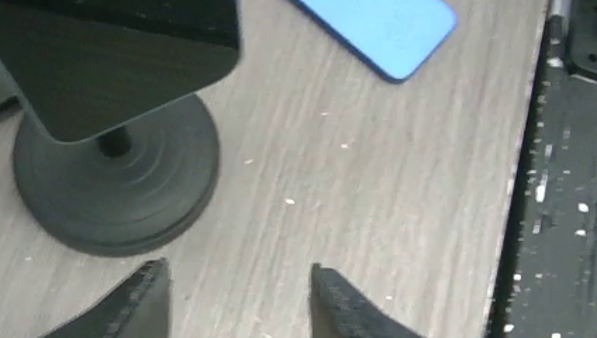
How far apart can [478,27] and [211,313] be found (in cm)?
26.1

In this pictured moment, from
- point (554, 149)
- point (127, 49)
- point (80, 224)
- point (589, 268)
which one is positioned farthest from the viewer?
point (554, 149)

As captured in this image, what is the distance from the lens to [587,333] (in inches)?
14.31

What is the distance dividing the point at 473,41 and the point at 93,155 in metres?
0.259

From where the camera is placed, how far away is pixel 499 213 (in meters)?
0.379

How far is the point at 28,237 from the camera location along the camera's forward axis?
0.314 meters

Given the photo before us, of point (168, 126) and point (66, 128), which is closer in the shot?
point (66, 128)

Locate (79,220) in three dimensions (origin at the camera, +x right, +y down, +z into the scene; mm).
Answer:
(-115, 27, 310)

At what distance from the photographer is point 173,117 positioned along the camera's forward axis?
1.111 ft

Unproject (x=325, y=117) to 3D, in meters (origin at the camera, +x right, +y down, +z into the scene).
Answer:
(0.016, -0.031, 0.377)

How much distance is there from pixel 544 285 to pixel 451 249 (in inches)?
2.33

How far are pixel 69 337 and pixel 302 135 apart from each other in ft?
0.931

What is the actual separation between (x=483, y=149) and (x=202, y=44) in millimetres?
260

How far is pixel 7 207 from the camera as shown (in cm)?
31.7

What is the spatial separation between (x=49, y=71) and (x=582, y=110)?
359mm

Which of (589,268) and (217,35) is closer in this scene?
(217,35)

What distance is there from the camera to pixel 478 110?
0.402m

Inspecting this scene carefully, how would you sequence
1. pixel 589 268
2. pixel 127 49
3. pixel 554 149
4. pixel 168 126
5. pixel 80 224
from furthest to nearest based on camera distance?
pixel 554 149 → pixel 589 268 → pixel 168 126 → pixel 80 224 → pixel 127 49

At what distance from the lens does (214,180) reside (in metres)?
0.340

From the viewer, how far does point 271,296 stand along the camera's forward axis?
33.2cm

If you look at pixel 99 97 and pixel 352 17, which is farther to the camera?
pixel 352 17

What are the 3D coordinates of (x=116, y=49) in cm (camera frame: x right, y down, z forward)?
(-5.1, -3.3, 16.7)

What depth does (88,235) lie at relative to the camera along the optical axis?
0.310 meters
